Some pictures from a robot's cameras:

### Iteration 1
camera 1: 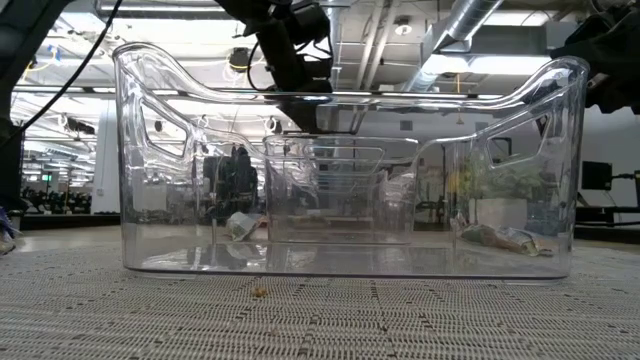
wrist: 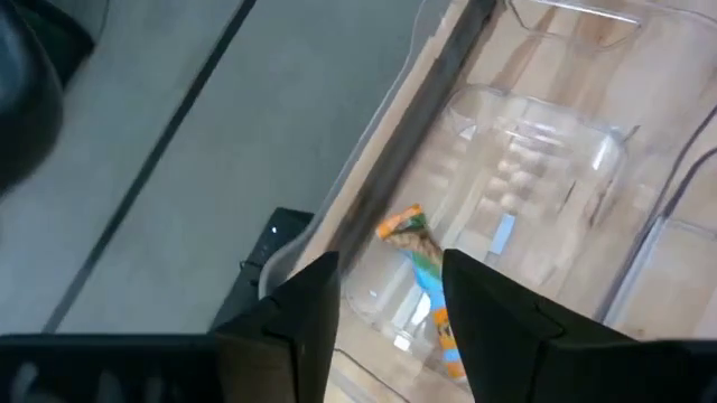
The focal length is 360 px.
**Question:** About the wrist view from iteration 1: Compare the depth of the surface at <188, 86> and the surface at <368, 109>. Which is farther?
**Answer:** The surface at <188, 86>.


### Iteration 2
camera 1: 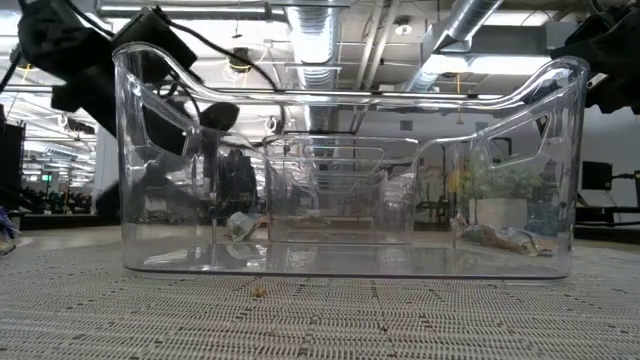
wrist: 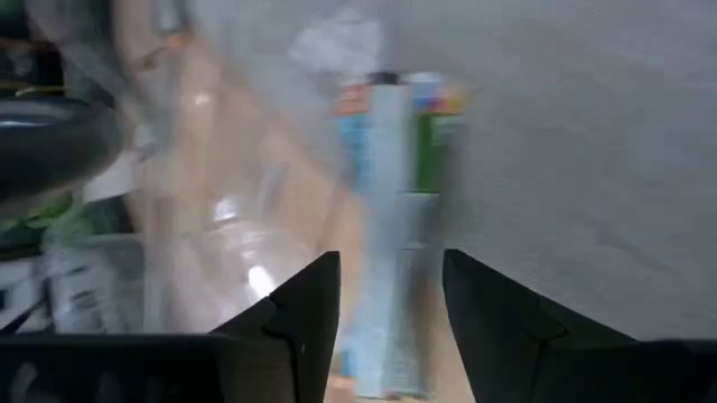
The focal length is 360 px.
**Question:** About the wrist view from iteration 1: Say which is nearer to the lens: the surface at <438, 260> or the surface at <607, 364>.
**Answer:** The surface at <607, 364>.

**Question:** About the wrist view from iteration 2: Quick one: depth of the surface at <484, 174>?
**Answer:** Approximately 13.6cm.

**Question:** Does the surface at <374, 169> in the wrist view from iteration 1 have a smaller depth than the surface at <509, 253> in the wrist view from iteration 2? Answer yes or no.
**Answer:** No.

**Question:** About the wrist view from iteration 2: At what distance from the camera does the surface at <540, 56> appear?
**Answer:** Approximately 11.6cm.

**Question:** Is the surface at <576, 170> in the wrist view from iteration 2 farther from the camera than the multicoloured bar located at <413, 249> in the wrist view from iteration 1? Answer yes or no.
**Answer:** No.

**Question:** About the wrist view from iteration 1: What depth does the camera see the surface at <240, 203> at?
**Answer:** Approximately 138.0cm.

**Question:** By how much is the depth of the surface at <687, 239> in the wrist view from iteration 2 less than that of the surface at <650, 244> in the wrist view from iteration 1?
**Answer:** 15.4cm.

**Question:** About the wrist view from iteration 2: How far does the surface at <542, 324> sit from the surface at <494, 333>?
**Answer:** Approximately 1.3cm.

